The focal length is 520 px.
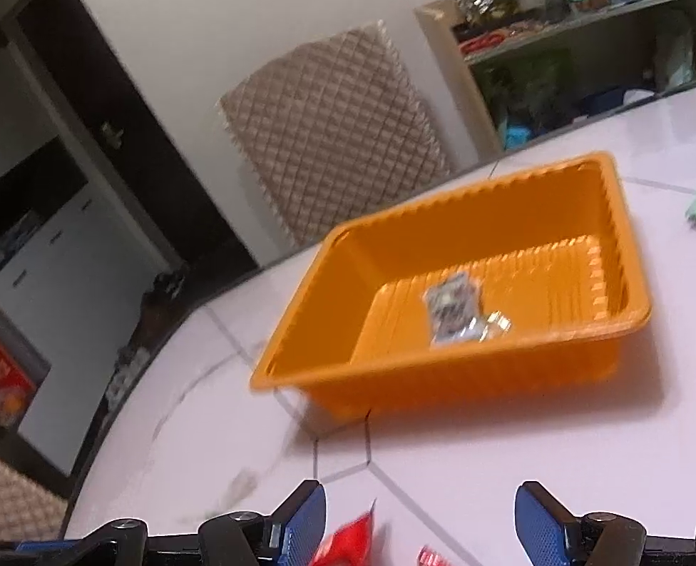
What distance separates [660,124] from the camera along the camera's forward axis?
53.5 centimetres

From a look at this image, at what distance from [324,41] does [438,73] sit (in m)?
0.376

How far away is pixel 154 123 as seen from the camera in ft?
9.763

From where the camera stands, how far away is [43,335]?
2237 millimetres

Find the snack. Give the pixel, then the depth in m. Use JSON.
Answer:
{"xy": [458, 308], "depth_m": 0.400}

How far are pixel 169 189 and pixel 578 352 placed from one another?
322.5 centimetres

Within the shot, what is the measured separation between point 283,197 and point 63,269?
1.819 meters

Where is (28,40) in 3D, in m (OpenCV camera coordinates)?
(-2.026, -1.576, 2.646)

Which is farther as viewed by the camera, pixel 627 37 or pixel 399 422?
pixel 627 37

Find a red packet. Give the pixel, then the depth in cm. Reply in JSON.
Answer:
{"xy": [340, 559], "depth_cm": 27.0}

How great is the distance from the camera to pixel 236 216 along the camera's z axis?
1.603 meters

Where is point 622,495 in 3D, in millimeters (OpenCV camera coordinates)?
(146, 112, 242)

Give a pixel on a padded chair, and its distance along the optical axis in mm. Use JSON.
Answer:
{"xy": [336, 134], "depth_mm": 1226}

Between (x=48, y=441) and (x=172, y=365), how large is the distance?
1.832 m

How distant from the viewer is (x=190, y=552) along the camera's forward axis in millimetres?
84

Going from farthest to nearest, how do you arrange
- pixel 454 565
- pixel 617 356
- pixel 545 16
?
pixel 545 16, pixel 617 356, pixel 454 565

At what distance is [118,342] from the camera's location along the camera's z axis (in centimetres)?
272.8

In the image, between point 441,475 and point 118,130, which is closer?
point 441,475

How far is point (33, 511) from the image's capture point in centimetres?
88.8

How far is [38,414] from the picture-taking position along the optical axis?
201.9cm
